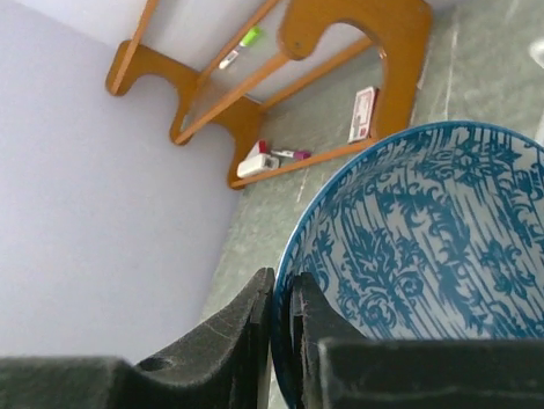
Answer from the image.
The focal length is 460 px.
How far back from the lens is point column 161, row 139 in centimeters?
92.5cm
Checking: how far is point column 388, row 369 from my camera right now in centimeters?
3.3cm
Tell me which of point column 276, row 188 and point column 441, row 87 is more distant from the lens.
point column 276, row 188
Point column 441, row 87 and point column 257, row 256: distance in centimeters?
40.4cm
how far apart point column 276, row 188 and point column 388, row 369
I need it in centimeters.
76.0cm
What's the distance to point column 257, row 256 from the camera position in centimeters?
75.7cm
